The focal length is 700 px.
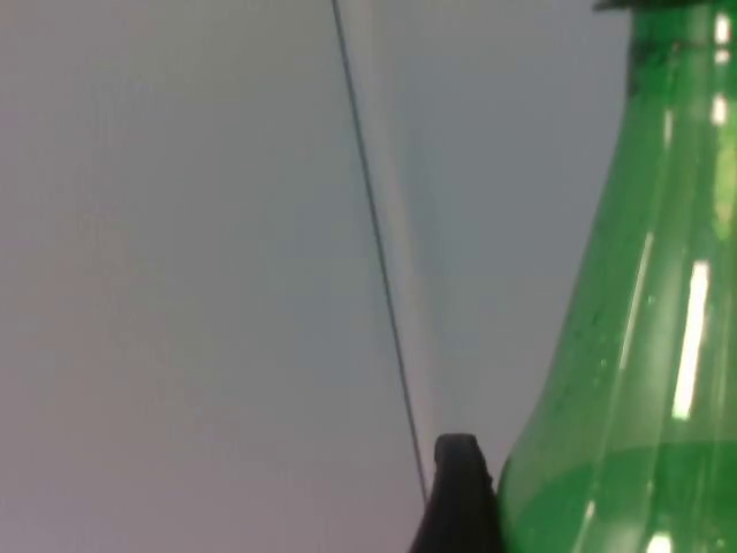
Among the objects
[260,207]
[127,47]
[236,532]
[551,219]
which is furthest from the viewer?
[551,219]

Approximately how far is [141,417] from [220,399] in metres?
0.038

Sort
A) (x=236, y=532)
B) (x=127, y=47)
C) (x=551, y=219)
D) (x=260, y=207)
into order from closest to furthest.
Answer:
(x=127, y=47) < (x=260, y=207) < (x=236, y=532) < (x=551, y=219)

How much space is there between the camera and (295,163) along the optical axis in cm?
34.6

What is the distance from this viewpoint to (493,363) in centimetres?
42.0

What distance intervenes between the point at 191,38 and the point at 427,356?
0.670 ft

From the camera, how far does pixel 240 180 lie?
33.6 centimetres

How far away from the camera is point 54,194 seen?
304 mm

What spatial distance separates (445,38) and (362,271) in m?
0.127

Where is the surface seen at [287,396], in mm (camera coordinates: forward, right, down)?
(368, -45, 56)

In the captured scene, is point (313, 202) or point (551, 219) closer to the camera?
point (313, 202)

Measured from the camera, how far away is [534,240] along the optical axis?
0.414 m

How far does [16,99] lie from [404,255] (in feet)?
0.639

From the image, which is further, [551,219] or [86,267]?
[551,219]

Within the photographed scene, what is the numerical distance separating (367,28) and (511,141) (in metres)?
0.103

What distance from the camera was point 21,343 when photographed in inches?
12.19

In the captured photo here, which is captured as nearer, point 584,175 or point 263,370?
point 263,370

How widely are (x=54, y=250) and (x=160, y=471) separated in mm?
118

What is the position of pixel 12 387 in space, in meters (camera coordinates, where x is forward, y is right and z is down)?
(0.311, -0.158, 0.043)

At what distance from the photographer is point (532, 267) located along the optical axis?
418 mm

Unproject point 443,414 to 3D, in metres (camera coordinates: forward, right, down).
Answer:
(0.411, 0.041, 0.073)

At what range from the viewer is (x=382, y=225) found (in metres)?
0.372

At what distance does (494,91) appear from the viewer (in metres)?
0.380
